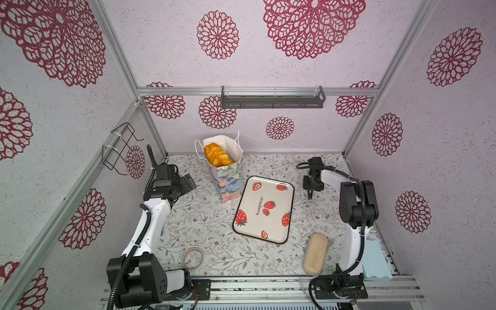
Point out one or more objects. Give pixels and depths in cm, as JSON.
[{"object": "clear tape roll", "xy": [193, 256], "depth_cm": 84.3}, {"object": "beige oblong bread loaf", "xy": [317, 247], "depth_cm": 83.8}]
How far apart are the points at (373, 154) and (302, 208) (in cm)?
48.3
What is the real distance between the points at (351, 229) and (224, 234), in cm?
54.2
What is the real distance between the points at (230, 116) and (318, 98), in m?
0.471
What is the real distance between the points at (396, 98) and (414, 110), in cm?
12.3
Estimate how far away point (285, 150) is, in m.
1.280
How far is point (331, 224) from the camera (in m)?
0.937
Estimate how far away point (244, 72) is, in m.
0.893
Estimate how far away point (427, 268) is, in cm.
73.9
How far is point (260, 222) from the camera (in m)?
0.945
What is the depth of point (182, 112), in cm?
105.7
